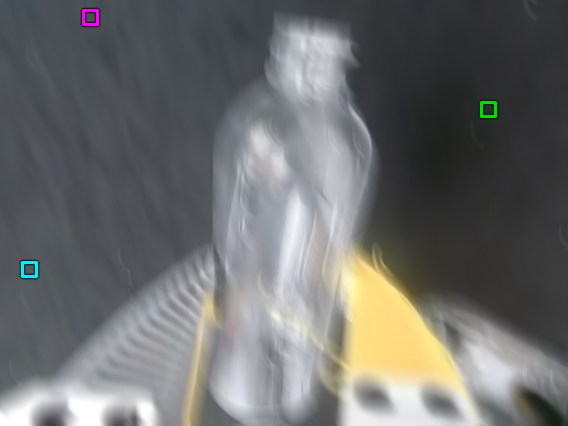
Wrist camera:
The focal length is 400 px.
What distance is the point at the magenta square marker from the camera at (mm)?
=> 100 millimetres
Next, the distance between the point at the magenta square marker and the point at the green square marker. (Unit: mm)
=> 110 millimetres
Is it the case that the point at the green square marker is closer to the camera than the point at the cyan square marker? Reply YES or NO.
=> YES
